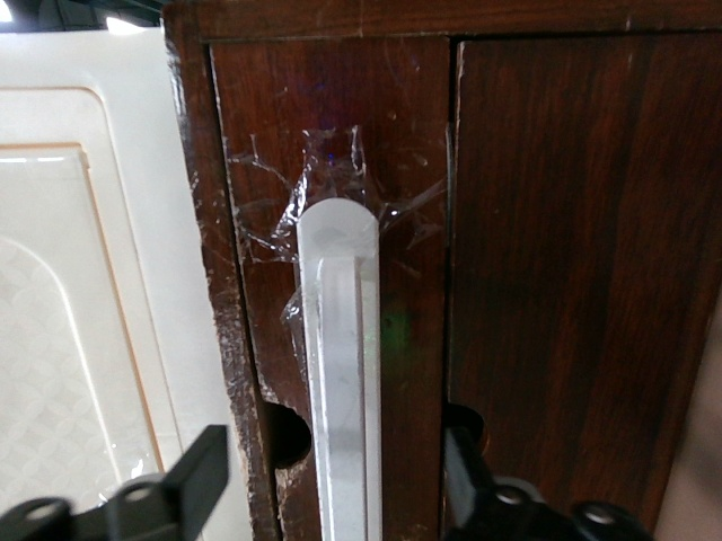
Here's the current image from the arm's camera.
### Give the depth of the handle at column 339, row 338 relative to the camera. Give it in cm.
approx. 14.3 cm

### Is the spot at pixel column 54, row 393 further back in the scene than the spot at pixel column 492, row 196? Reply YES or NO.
YES

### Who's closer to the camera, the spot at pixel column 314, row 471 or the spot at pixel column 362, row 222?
the spot at pixel column 362, row 222

